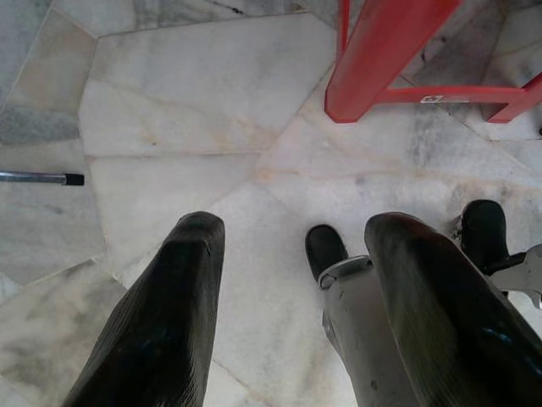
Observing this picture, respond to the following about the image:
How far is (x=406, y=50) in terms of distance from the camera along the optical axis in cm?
36.6

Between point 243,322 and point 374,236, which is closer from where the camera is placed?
point 374,236

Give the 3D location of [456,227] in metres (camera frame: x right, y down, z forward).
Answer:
(0.321, 0.039, 0.633)

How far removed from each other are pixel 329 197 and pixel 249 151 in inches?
6.66

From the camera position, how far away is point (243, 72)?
0.641 metres

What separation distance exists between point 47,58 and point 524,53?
0.873m

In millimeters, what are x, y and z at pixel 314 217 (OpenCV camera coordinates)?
(65, 21, 639)

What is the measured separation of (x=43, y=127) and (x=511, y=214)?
879 millimetres

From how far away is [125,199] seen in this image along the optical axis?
648mm

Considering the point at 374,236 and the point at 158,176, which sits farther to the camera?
the point at 158,176

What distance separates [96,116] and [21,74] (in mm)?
171

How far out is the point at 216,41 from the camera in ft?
2.105

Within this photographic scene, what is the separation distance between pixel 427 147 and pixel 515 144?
154 millimetres

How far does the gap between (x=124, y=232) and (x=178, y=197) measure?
0.397ft

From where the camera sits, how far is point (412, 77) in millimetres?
627

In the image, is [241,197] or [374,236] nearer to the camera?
[374,236]

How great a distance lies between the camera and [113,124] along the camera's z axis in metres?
0.649

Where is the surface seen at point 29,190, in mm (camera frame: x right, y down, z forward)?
(-477, -31, 657)

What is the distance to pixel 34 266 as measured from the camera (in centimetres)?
65.8

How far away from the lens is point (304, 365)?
0.638m

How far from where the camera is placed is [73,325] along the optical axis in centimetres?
65.6
